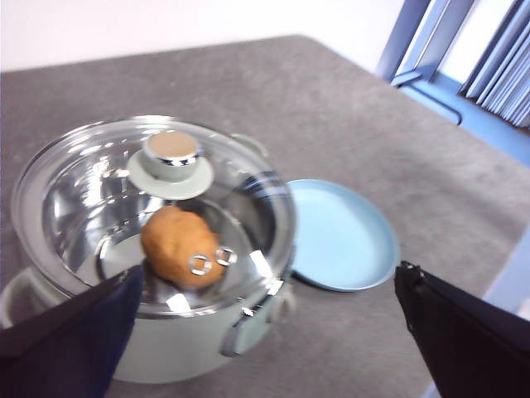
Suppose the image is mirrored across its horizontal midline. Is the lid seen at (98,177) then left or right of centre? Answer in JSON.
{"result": "left"}
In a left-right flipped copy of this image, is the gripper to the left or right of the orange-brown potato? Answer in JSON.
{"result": "left"}
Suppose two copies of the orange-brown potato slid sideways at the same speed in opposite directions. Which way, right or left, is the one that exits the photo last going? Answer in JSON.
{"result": "right"}
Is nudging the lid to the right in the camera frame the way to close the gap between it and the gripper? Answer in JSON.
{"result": "yes"}
